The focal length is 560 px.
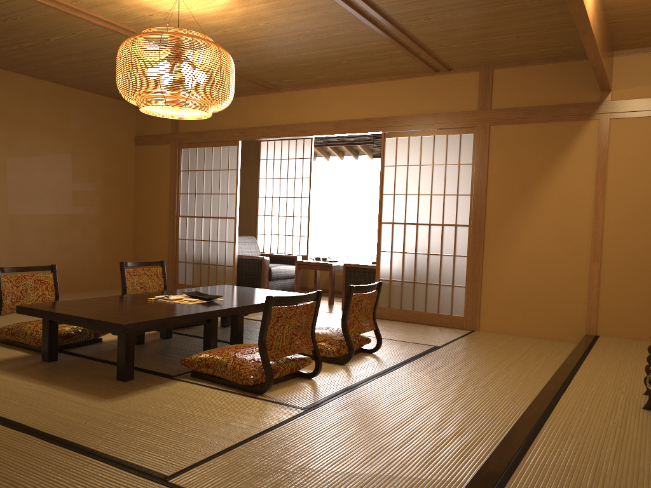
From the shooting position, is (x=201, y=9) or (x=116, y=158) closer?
(x=201, y=9)

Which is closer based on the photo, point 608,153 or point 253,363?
point 253,363

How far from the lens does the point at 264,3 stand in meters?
4.01

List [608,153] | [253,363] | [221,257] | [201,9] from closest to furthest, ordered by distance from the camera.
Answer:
[253,363]
[201,9]
[608,153]
[221,257]

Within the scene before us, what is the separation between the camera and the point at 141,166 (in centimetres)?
765

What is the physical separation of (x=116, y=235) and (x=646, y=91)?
6.25m

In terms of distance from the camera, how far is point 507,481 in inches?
74.5

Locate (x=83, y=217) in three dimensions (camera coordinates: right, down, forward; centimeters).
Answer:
(-304, -47, 708)

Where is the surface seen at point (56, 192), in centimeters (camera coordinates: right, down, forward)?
(-322, -76, 675)

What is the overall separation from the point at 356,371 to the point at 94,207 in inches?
195

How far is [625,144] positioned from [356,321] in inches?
110

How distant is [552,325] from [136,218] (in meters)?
5.46

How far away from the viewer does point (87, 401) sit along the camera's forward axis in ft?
9.29

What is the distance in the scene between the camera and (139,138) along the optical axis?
25.1ft

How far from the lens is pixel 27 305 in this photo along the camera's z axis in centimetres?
354

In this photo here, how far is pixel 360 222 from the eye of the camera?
48.2 feet

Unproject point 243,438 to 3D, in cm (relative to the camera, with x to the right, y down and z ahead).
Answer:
(-35, 79, 243)

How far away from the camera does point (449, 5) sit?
3.92m

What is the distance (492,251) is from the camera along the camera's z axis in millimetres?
5281

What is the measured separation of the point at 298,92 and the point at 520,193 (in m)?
2.72

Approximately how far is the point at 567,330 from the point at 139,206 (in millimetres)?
5566

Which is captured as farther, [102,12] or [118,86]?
[102,12]

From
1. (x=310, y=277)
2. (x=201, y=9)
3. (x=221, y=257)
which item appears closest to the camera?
(x=201, y=9)
